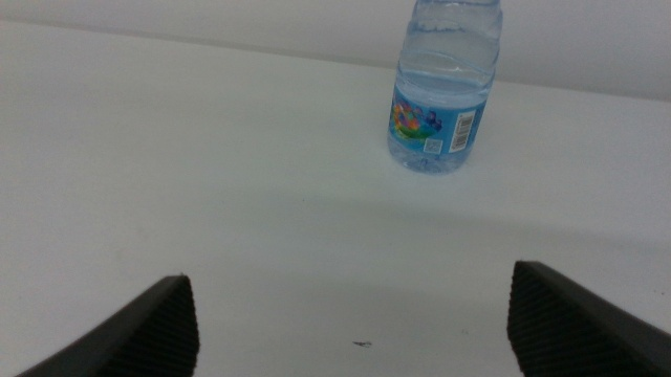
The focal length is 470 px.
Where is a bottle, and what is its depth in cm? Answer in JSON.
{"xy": [446, 88], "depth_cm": 33.5}
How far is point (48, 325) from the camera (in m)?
0.260
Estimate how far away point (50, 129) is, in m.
0.395
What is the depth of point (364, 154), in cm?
39.6
